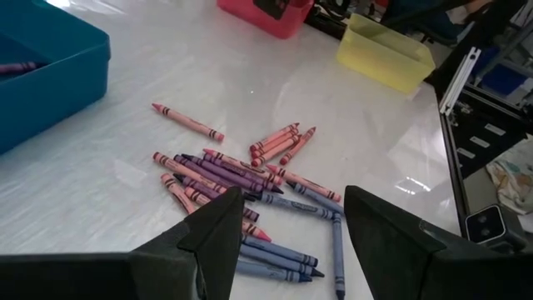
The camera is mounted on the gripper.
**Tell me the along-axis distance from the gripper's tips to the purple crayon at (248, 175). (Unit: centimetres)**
16.4 centimetres

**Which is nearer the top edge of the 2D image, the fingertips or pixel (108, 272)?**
the fingertips

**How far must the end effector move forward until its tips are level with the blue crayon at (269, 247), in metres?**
0.098 metres

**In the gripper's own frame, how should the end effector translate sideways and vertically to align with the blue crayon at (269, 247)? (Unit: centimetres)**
1.0 centimetres to the left; 10.3 centimetres down

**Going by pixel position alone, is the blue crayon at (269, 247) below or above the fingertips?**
below

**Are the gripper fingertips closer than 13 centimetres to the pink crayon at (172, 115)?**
no

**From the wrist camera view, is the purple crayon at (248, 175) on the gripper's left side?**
yes

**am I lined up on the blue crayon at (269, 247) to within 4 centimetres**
no

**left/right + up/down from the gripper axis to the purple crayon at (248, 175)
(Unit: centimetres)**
3.2 centimetres to the left; 6.4 centimetres down

